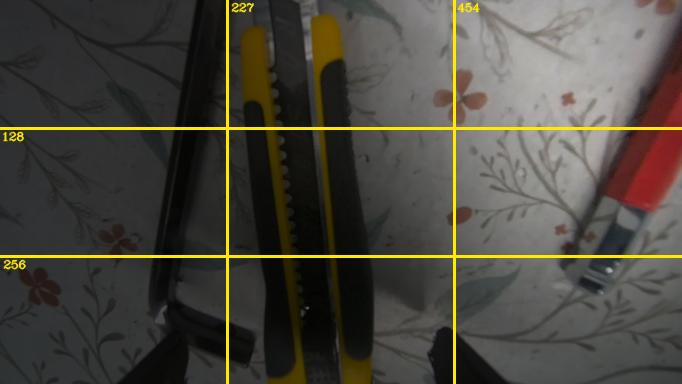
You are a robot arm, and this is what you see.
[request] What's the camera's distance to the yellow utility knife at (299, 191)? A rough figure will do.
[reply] About 0.09 meters
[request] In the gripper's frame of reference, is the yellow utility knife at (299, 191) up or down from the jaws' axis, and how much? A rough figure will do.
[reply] 0.05 meters up
